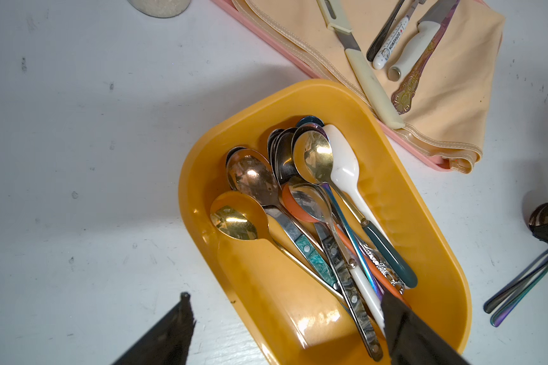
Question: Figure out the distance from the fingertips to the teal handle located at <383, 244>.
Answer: 15.3 centimetres

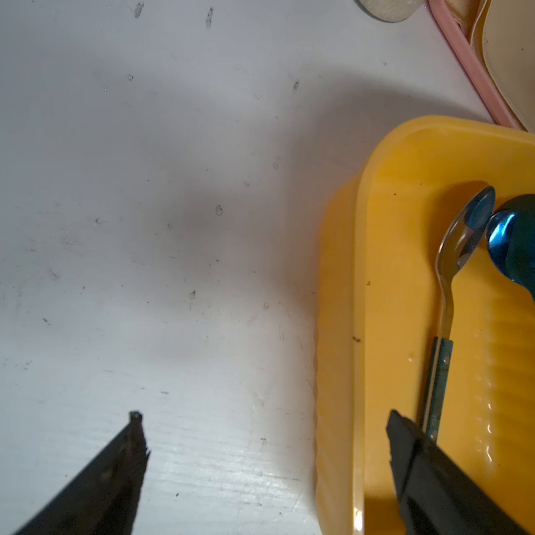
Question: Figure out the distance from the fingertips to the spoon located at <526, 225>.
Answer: 19.4 centimetres

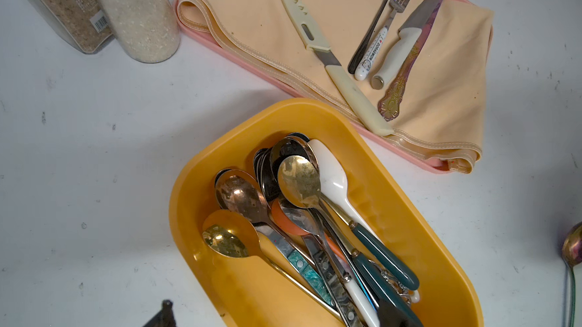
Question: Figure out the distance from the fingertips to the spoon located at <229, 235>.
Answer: 10.6 centimetres

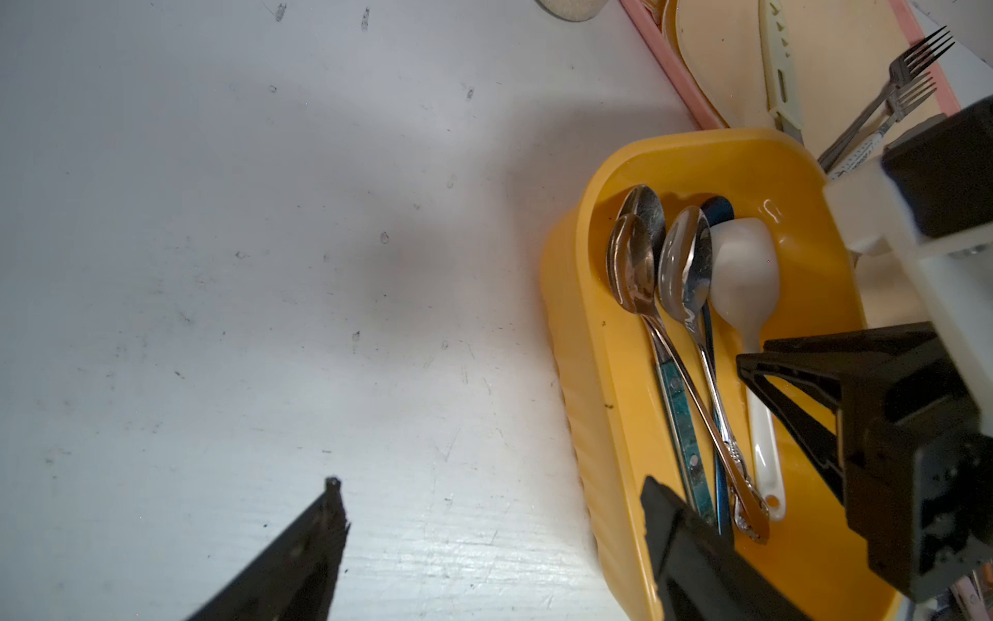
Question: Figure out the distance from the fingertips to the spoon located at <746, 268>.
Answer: 19.9 centimetres

